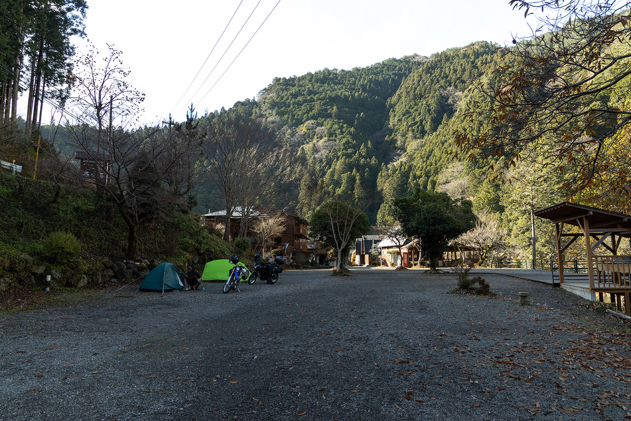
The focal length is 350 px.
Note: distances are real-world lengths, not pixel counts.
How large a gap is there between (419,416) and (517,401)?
111cm

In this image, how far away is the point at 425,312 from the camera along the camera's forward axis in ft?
26.8

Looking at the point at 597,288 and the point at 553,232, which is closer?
the point at 597,288

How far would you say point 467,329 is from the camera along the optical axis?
6.48 meters

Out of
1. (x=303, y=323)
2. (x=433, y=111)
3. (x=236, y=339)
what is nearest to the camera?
(x=236, y=339)

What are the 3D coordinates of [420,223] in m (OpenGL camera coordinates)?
(7.29, -0.90, -24.19)

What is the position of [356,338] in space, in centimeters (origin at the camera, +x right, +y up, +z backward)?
(69, -217, -592)

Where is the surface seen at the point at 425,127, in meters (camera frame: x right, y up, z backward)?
(24.42, 18.36, -77.12)

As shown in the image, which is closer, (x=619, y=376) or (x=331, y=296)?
(x=619, y=376)

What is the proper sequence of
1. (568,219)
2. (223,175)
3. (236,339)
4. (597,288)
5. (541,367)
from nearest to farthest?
(541,367) → (236,339) → (597,288) → (568,219) → (223,175)

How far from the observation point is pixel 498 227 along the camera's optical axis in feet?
130

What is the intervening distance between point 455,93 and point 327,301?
7806 cm

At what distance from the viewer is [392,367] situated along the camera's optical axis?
14.8 feet

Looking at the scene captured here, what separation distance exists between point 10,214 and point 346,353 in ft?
43.6

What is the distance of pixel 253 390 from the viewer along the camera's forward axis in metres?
3.83

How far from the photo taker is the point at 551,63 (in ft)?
15.4

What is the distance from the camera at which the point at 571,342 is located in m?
5.62

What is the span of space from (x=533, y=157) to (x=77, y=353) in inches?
1801

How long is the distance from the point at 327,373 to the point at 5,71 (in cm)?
2176

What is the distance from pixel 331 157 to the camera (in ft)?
220

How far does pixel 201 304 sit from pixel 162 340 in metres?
4.13

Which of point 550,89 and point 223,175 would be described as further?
point 223,175

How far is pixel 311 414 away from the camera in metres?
3.32
